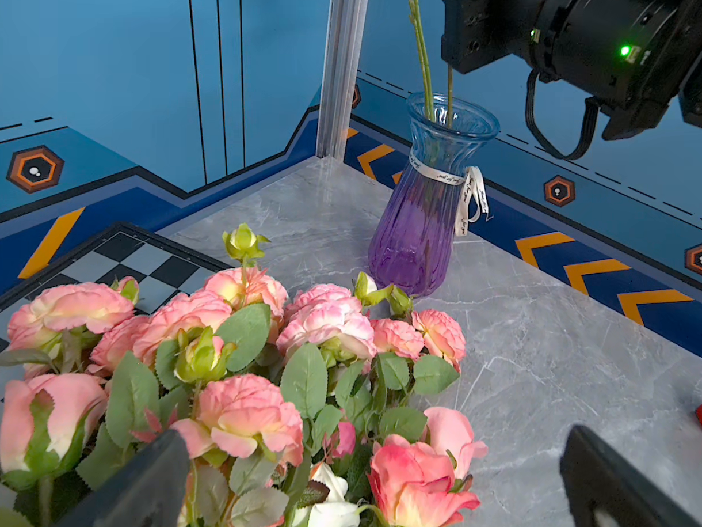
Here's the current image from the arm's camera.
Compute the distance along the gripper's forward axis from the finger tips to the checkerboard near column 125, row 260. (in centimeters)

29.0cm.

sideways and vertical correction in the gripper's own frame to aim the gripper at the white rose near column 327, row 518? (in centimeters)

3.3cm left, 18.4cm down.

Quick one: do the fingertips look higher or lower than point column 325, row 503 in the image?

Higher.

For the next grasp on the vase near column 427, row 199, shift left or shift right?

Right.

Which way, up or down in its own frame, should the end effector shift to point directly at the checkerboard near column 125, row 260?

Down.

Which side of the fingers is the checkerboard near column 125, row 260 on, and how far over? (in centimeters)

26.7cm left.

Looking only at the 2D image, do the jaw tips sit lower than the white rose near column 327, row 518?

No.

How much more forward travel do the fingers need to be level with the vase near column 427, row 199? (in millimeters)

334mm.

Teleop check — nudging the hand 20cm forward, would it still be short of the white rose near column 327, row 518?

No.

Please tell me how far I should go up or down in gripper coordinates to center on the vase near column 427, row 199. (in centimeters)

7.9cm down.

